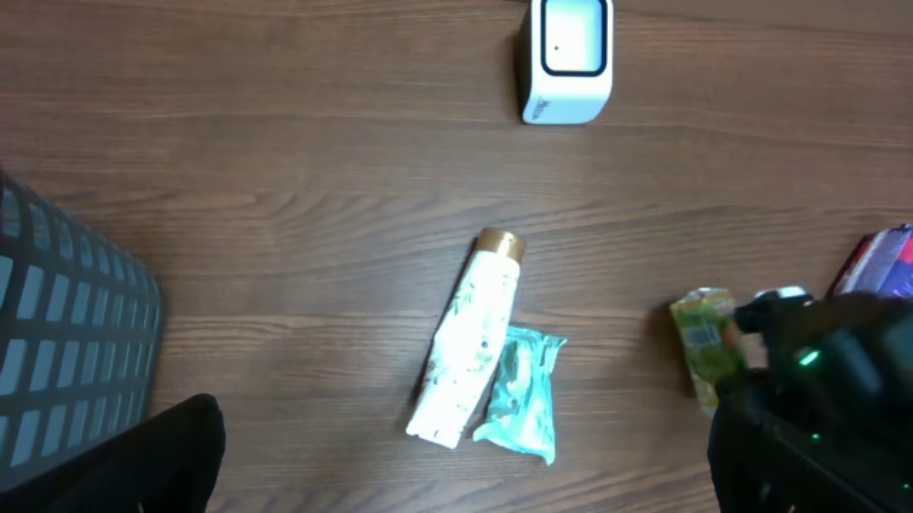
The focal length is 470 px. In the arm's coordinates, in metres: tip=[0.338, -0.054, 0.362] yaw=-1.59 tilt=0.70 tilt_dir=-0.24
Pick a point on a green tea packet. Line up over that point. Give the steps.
Green tea packet: at (518, 428)
Where the gripper would land: (390, 375)
Error right in the image ≈ 0.117 m
Error up in the image ≈ -0.046 m
Image right, in the arm's axes = (cos(yaw), sin(yaw)) = (cos(-1.59), sin(-1.59)) = (-0.019, -1.000)
Image up, in the arm's axes = (-sin(yaw), cos(yaw)) = (1.000, -0.019)
Move = error right × image right + error up × image up = 0.117 × (-0.019, -1.000) + (-0.046) × (1.000, -0.019) = (-0.048, -0.116) m
New position = tip + move = (0.338, -0.054) + (-0.048, -0.116) = (0.290, -0.170) m
Distance to move = √((-0.048)² + (-0.116)²) = 0.126 m
Lined up before the move (within 0.02 m)? 0.126 ≥ 0.02, so no
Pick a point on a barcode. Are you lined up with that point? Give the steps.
Barcode: at (702, 335)
Where the gripper would land: (390, 375)
Error right in the image ≈ 0.285 m
Error up in the image ≈ 0.038 m
Image right, in the arm's axes = (cos(yaw), sin(yaw)) = (cos(-1.59), sin(-1.59)) = (-0.019, -1.000)
Image up, in the arm's axes = (-sin(yaw), cos(yaw)) = (1.000, -0.019)
Move = error right × image right + error up × image up = 0.285 × (-0.019, -1.000) + 0.038 × (1.000, -0.019) = (0.033, -0.286) m
New position = tip + move = (0.338, -0.054) + (0.033, -0.286) = (0.371, -0.340) m
Distance to move = √(0.033² + (-0.286)²) = 0.288 m
Lined up (within 0.02 m)? 0.288 ≥ 0.02, so no
